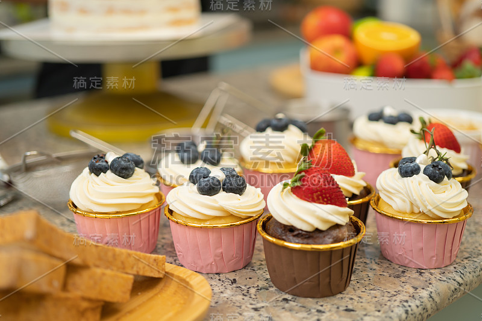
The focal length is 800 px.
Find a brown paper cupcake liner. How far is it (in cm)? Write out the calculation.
Location: (310, 264)
Edges: (267, 262), (352, 265)
Size in the image = sqrt((352 - 267)^2 + (265 - 262)^2) = 85 px
Real size ≈ 5.6 cm
Depth = focal length * real size / size in the image = 800 * 5.6 / 85 = 52.7 cm
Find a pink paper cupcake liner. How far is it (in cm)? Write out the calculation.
Location: (419, 238)
Edges: (378, 236), (460, 242)
Size in the image = sqrt((460 - 378)^2 + (242 - 236)^2) = 82 px
Real size ≈ 5.8 cm
Depth = focal length * real size / size in the image = 800 * 5.8 / 82 = 56.6 cm
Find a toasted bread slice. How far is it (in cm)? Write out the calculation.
Location: (99, 283)
Edges: (65, 278), (131, 289)
Size in the image = sqrt((131 - 65)^2 + (289 - 278)^2) = 67 px
Real size ≈ 3.9 cm
Depth = focal length * real size / size in the image = 800 * 3.9 / 67 = 46.6 cm
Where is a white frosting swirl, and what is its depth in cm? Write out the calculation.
Location: (215, 203)
Edges: (167, 202), (264, 204)
Size in the image = sqrt((264 - 167)^2 + (204 - 202)^2) = 97 px
Real size ≈ 6.7 cm
Depth = focal length * real size / size in the image = 800 * 6.7 / 97 = 55.3 cm
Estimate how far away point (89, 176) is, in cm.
58.3
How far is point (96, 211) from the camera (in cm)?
56.9
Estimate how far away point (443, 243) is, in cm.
55.3
